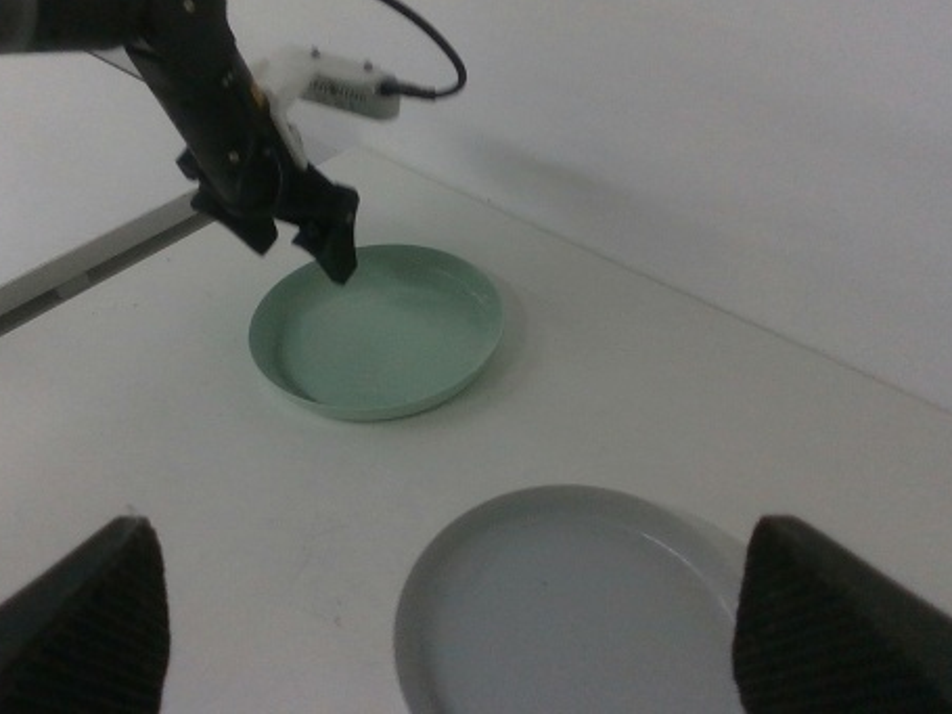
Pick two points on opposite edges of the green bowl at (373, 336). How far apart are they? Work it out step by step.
Physical size ≈ 17.7 cm
Edges: (263, 371), (500, 295)
Apparent size = √((500 - 263)² + (371 - 295)²) = 249 px
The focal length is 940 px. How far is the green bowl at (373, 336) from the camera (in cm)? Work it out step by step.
Distance = focal length · physical size / apparent size = 940 · 17.7 / 249 = 66.8 cm
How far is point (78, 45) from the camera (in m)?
0.457
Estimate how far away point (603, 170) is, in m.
0.704
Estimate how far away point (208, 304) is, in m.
0.721
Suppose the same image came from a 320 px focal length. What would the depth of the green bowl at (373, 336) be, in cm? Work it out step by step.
Distance = focal length · physical size / apparent size = 320 · 17.7 / 249 = 22.7 cm
